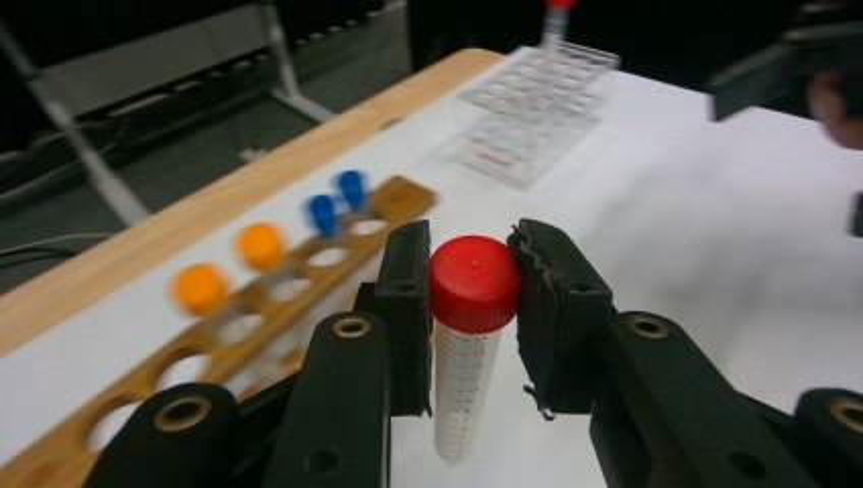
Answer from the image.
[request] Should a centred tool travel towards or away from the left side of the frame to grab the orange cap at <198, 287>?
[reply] Towards.
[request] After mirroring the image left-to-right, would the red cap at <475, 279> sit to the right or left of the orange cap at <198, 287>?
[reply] Left.
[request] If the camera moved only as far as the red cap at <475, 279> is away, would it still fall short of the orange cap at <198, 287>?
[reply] Yes.
